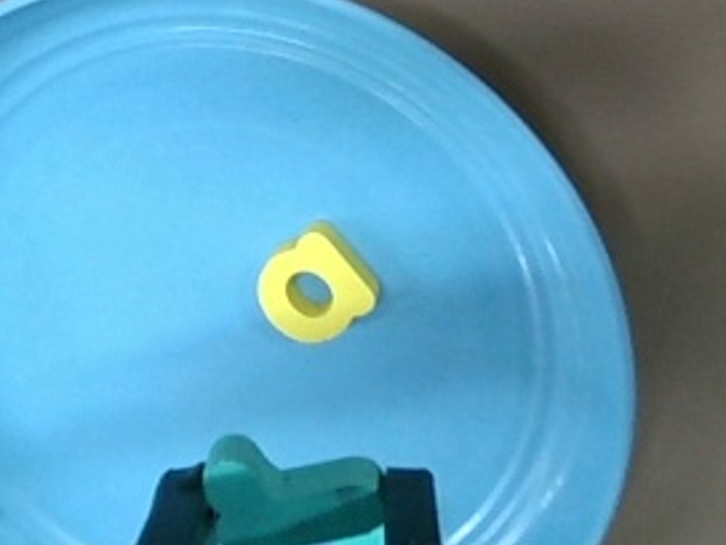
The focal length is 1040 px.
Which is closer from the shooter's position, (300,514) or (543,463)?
(300,514)

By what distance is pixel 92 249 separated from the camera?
0.853ft

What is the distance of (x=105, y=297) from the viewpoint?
26.5 centimetres

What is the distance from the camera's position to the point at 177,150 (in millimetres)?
246

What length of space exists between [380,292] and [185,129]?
61 millimetres

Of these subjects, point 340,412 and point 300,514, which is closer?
point 300,514

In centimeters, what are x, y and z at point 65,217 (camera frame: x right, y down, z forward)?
(-7.4, -1.4, 25.7)

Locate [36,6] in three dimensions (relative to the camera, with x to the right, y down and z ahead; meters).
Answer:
(-0.071, -0.057, 0.218)

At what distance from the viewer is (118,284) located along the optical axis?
26.3 cm

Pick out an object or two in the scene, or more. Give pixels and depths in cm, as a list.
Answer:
- blue plate (33, 260): 26.3 cm

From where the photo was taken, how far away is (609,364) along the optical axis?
234 mm

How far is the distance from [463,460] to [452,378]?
23mm

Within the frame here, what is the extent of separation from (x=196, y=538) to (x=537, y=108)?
0.426 feet

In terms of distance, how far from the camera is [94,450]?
11.14 inches

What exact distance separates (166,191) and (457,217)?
7.1cm

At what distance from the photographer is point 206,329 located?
26.5 centimetres

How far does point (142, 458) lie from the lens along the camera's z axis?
282 millimetres
